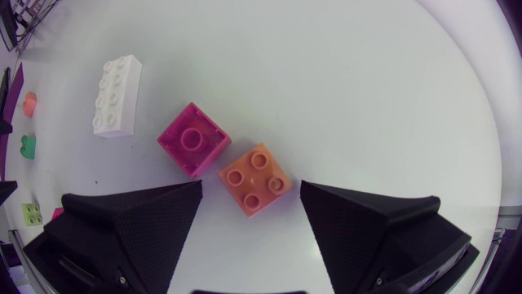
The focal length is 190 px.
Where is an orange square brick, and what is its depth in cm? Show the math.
Location: (254, 177)
Edge pixels: (239, 157), (271, 203)
Size in the image = √((271 − 239)² + (203 − 157)²) = 56 px
Physical size ≈ 3.1 cm
Distance from the camera = focal length × physical size / size in the image = 190 × 3.1 / 56 = 10.5 cm
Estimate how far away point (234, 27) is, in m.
0.138
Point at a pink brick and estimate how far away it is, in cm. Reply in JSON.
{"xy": [193, 140], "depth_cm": 10.6}
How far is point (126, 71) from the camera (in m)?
0.111
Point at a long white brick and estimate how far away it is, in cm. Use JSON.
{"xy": [117, 96], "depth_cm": 10.5}
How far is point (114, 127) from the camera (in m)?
0.104
